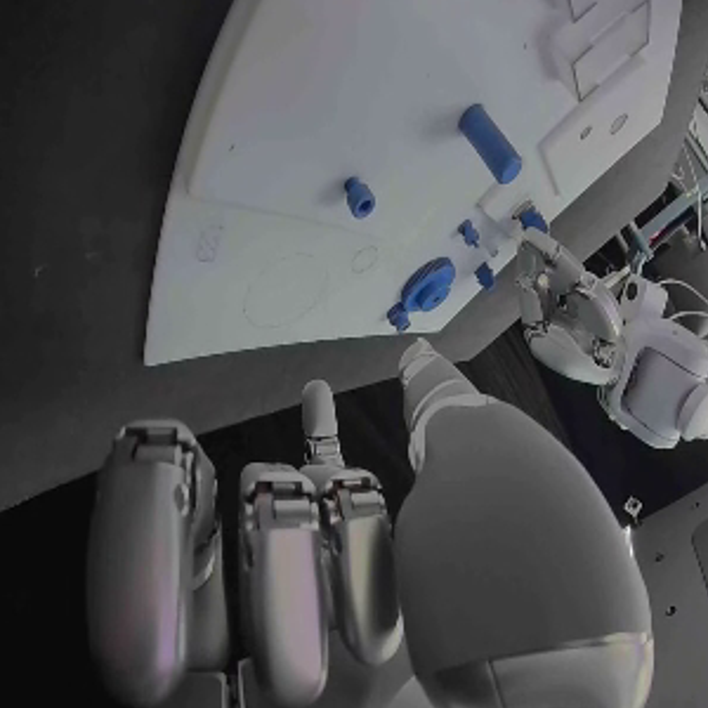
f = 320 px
The front-to-back separation from point (128, 291) back to point (395, 282) is 14.1 centimetres.
The front-to-back separation from point (286, 105) back to point (397, 244) is 13.3 centimetres.
The front-to-back separation from point (466, 178) back to point (392, 253) is 4.4 centimetres.
The depth of point (411, 232) is 24.1 centimetres.
Between point (286, 105) and point (392, 253), the distance is 15.3 centimetres.
